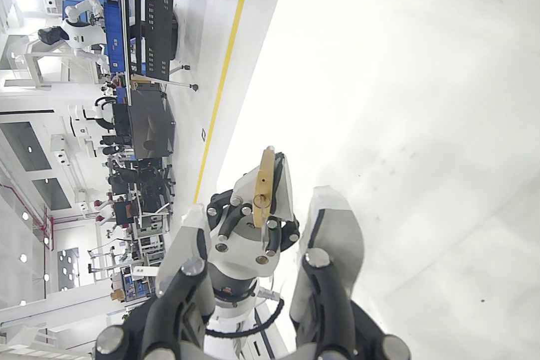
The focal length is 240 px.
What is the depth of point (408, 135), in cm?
25.8
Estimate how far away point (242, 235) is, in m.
0.212
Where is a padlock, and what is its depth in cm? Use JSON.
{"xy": [264, 180], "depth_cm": 16.1}
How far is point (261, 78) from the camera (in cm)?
46.3
